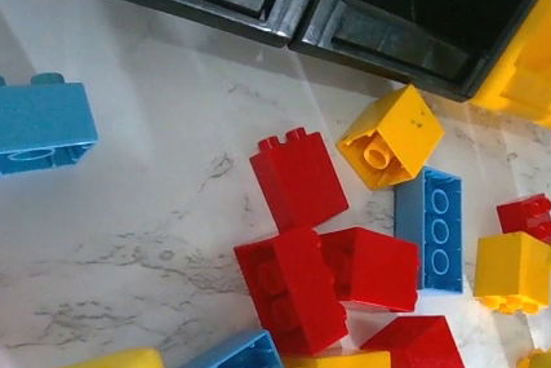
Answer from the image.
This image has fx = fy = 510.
- width of the yellow brick located at x=389, y=143 in scene: 2 inches.
- dist the blue brick located at x=36, y=125 to the yellow brick located at x=389, y=143: 6 inches.
- the yellow brick located at x=389, y=143 depth estimate: 9 inches.
- the blue brick located at x=36, y=125 depth: 6 inches.
